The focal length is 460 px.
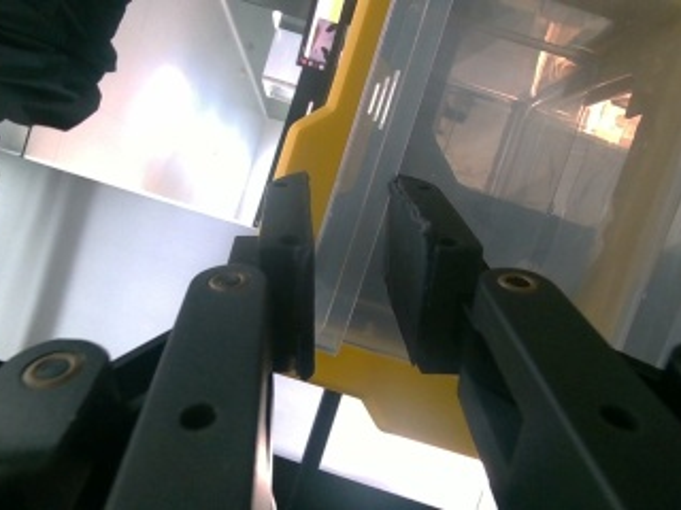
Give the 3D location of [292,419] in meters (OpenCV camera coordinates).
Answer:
(-0.123, 0.422, 1.174)

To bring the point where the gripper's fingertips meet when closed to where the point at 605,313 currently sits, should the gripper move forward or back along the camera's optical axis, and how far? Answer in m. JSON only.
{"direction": "forward", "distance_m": 0.030}

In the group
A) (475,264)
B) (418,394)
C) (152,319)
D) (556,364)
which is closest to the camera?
(556,364)

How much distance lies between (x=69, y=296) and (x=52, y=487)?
165.6 centimetres

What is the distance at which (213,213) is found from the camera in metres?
1.55

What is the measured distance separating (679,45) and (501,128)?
0.173ft

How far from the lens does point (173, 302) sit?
1487 mm

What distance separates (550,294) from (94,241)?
1643 millimetres

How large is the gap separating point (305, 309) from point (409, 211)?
0.03 m

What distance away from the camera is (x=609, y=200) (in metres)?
0.14

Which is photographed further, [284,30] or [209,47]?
[284,30]

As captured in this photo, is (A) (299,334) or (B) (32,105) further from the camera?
(B) (32,105)

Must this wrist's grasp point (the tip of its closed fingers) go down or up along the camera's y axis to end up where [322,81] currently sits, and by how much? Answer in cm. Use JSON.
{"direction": "up", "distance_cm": 56.7}

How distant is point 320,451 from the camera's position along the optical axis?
1.08 m

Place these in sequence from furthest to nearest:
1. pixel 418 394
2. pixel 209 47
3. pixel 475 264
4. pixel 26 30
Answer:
pixel 209 47
pixel 26 30
pixel 418 394
pixel 475 264

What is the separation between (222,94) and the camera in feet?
6.59

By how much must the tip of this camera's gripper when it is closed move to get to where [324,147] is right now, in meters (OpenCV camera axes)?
(-0.003, -0.023, 0.011)

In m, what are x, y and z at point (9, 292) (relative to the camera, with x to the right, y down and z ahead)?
(-1.084, 0.122, 1.447)

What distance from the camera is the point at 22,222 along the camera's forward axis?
4.809 feet

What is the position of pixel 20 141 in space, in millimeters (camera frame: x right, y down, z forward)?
(-1126, -401, 1556)

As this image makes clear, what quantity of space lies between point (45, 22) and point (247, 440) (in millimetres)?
1483

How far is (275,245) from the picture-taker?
0.09 metres

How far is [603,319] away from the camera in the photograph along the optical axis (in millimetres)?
137

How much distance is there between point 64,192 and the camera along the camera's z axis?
149.1 cm

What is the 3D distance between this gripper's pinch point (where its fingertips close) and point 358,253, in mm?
16

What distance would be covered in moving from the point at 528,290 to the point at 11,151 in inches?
72.93

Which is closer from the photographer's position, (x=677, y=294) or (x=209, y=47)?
(x=677, y=294)
